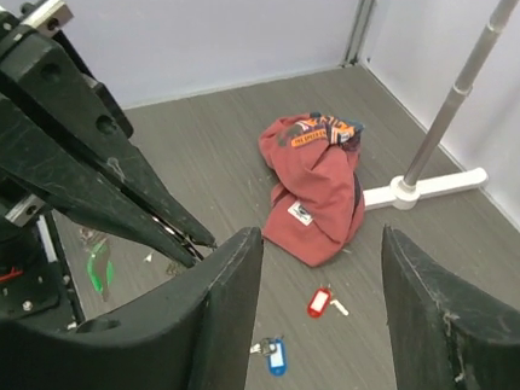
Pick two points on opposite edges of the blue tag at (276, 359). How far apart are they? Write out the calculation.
Physical size ≈ 4.7 cm
Edge pixels: (276, 338), (276, 376)
Size in the image = 376 − 338 = 38 px
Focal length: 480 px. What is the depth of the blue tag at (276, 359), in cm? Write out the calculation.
Depth = focal length × physical size / size in the image = 480 × 4.7 / 38 = 59.4 cm
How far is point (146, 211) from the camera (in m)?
0.227
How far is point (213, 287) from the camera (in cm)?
9.4
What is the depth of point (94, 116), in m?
0.201
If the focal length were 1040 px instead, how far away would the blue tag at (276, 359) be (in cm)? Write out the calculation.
Depth = focal length × physical size / size in the image = 1040 × 4.7 / 38 = 128.6 cm
